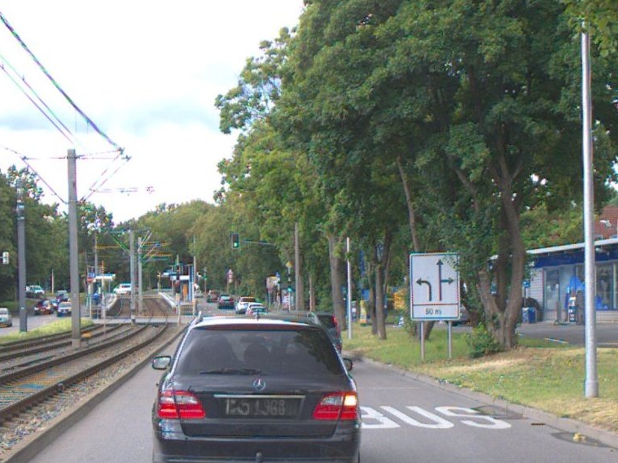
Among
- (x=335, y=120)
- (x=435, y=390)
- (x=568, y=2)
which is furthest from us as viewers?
(x=335, y=120)

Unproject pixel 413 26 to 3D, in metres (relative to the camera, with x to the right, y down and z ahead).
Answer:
(2.27, -4.27, 29.20)

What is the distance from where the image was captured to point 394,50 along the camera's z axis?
101 feet

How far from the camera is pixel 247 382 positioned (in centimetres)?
1020

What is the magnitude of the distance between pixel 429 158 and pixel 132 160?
2461 cm

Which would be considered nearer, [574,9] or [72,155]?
[574,9]

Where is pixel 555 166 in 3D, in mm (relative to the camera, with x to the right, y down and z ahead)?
(5895, -1465, 31938)

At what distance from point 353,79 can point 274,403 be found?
20.4 metres

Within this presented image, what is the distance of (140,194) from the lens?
52518 millimetres

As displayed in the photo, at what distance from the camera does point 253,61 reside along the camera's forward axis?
224ft

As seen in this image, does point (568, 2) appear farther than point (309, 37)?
No

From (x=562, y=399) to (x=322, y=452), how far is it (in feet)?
34.3

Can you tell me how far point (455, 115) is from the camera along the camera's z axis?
113 ft

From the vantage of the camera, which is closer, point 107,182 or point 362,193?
point 362,193

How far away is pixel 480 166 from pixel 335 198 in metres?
15.8

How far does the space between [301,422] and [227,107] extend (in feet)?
187

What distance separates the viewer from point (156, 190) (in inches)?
2071

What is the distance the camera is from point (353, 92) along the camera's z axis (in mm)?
29505

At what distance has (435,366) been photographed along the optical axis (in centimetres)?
3132

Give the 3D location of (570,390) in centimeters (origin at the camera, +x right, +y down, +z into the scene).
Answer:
(421, 246, 2134)

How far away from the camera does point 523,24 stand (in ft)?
99.1

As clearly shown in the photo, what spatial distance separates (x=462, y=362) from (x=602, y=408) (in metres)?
13.6

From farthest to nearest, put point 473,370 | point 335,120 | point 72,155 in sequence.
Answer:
point 72,155, point 335,120, point 473,370
